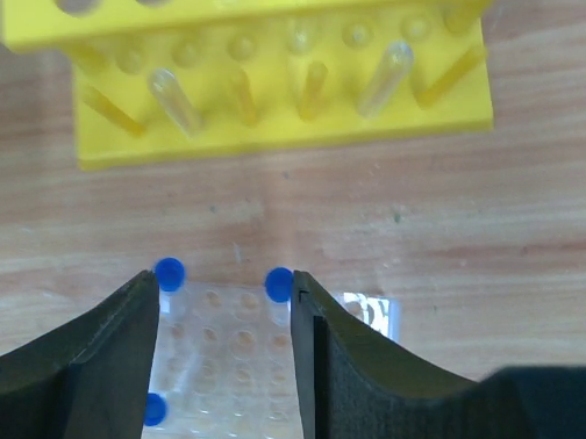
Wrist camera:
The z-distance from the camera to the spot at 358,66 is 0.28 m.
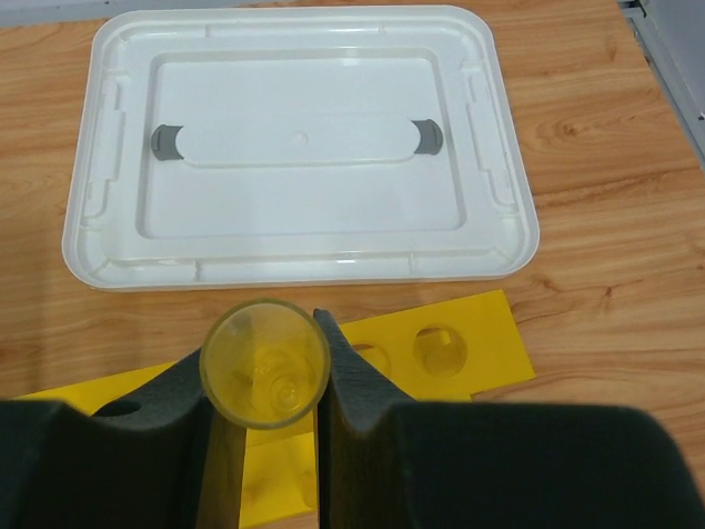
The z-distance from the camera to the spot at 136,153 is 0.31 m.
